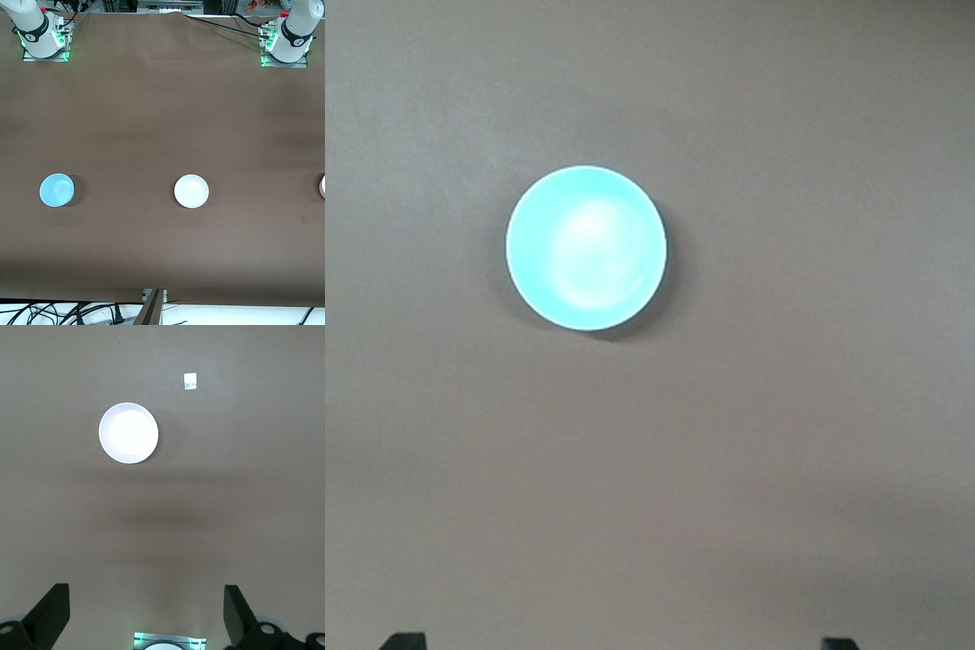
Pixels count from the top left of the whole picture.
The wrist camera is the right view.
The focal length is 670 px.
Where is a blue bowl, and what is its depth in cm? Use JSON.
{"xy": [586, 247], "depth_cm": 53.0}
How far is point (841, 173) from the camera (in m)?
0.53
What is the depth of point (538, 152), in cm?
52.9
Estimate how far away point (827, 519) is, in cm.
56.9
